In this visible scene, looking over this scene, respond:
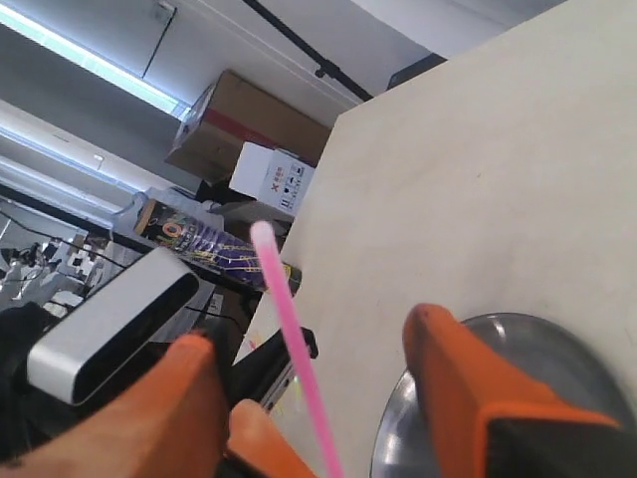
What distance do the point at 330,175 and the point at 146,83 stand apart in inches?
52.07

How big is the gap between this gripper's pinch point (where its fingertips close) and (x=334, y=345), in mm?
551

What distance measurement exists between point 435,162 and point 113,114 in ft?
6.702

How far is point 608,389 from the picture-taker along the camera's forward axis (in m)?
0.334

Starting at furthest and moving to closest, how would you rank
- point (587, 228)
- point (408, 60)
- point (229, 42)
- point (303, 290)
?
point (229, 42) → point (408, 60) → point (303, 290) → point (587, 228)

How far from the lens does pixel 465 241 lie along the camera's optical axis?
21.07 inches

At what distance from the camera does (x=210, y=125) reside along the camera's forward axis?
165.7 cm

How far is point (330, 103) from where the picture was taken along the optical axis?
1.703m

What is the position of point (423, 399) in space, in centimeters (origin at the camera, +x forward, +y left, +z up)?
(10.4, -2.2, -3.8)

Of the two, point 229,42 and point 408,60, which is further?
point 229,42

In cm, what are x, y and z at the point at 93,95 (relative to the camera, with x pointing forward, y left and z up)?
(220.3, 100.0, 55.0)

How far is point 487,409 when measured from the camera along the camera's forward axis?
0.253 feet

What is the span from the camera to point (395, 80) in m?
1.329

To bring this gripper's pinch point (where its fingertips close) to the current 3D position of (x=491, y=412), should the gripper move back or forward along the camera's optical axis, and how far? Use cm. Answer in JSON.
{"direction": "back", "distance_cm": 4.4}

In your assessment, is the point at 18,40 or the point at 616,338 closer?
the point at 616,338

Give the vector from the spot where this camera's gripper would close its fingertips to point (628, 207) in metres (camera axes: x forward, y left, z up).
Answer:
(0.275, -0.246, 0.042)

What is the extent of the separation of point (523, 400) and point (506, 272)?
16.28 inches

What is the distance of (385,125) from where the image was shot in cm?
84.0

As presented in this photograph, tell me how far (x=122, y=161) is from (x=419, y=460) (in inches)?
111.17

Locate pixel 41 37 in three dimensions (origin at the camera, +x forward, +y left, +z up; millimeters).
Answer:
(1894, 1057, 693)

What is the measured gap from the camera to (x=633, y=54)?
463 mm

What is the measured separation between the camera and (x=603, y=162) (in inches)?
17.10

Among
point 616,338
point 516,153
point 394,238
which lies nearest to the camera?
point 616,338

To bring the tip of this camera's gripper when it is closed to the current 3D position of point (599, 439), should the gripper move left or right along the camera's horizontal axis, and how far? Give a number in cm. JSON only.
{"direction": "right", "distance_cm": 3.8}

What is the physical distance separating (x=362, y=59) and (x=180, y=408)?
1.362 metres

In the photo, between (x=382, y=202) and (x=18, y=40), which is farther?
(x=18, y=40)

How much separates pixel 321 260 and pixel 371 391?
28.7 cm
